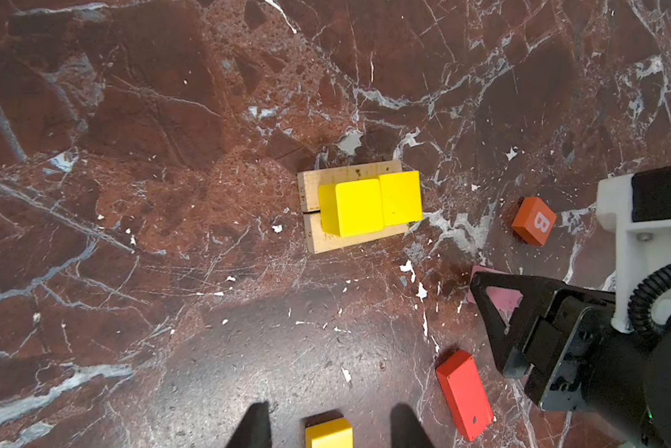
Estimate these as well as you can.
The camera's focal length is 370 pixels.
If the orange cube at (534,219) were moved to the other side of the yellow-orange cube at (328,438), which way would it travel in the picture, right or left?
Left.
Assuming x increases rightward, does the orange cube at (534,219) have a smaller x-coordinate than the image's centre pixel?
No.
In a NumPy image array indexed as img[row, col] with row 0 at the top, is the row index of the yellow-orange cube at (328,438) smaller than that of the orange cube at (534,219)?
No.
